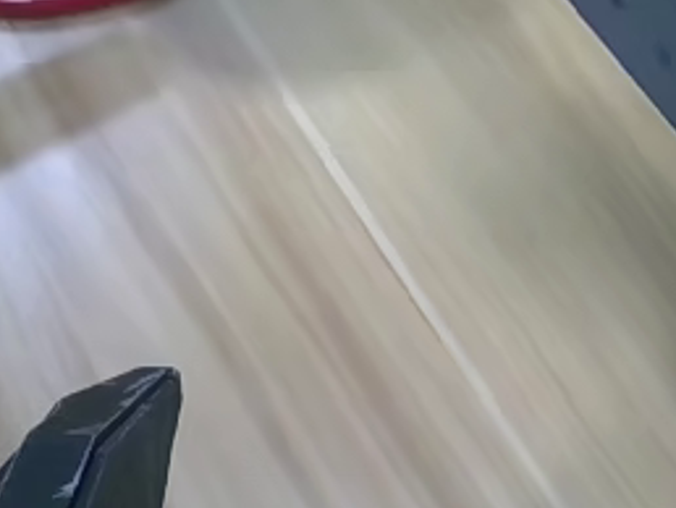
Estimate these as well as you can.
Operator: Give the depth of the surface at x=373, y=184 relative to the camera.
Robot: Roughly 287 mm.
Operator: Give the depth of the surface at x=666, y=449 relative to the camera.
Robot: Roughly 248 mm.
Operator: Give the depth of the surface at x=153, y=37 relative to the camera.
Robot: Roughly 311 mm.
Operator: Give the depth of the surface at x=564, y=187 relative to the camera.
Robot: Roughly 292 mm.
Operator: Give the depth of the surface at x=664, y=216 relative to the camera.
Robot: Roughly 289 mm.
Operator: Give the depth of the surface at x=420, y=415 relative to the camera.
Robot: Roughly 249 mm.
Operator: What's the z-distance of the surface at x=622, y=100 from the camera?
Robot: 312 mm or so.
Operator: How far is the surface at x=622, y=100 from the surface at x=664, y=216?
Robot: I'd say 43 mm.
